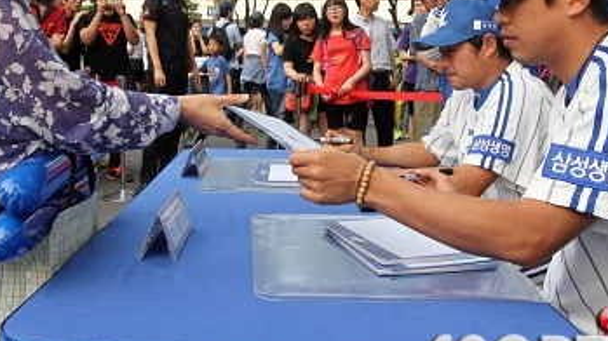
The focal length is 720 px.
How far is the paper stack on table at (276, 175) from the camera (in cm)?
223.8
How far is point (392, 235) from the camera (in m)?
1.496
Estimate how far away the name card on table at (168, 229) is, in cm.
142.2
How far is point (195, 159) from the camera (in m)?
2.277
